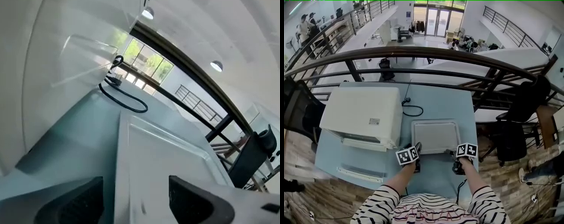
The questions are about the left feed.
Question: I want to know how far the baking tray at (157, 170) is from the camera. Tell me briefly.
Answer: Maybe 165 millimetres.

Question: Which of these two is further from the camera: the spot at (166, 171), the spot at (50, 134)? Tell me briefly.
Answer: That would be the spot at (166, 171).

Question: Give me the range from the camera to the spot at (239, 171). Tell me briefly.
Answer: Looks like 706 millimetres.

Question: Say which is more distant from the camera: the spot at (73, 60) or the spot at (53, 129). Tell me briefly.
Answer: Farther: the spot at (53, 129)

Question: Does the spot at (104, 97) sit beyond the 150 millimetres mark from the camera?
Answer: yes

